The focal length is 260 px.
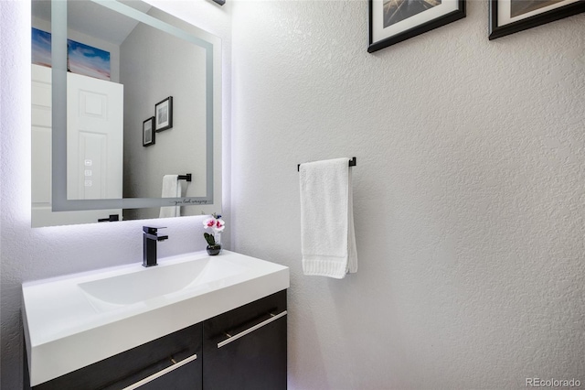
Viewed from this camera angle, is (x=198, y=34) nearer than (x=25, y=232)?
No

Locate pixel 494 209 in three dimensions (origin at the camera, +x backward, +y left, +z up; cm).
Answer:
(-78, -60, -4)

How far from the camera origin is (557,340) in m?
0.70

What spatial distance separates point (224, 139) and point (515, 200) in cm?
139

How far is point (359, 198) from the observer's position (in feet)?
3.46

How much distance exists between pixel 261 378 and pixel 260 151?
1043 mm

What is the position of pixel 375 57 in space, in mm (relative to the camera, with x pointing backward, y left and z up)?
(-1006, -315, 523)

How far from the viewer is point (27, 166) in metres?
0.98

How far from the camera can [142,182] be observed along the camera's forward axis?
1263 mm

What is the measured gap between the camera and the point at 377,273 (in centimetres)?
101

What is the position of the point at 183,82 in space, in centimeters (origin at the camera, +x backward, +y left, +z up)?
(-142, 59, 60)

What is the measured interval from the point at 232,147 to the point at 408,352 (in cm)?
133

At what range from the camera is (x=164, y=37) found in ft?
4.38

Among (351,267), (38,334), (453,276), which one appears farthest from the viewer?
(351,267)

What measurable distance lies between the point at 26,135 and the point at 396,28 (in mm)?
1403

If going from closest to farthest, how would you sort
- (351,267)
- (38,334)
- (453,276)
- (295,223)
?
(38,334) → (453,276) → (351,267) → (295,223)

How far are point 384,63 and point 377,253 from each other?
2.34ft

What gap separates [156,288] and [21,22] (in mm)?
1132

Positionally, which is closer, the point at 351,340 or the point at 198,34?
the point at 351,340

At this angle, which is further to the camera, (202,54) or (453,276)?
(202,54)

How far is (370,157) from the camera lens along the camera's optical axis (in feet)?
3.36

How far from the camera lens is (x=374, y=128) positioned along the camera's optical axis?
101 cm

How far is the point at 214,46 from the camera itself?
1521mm
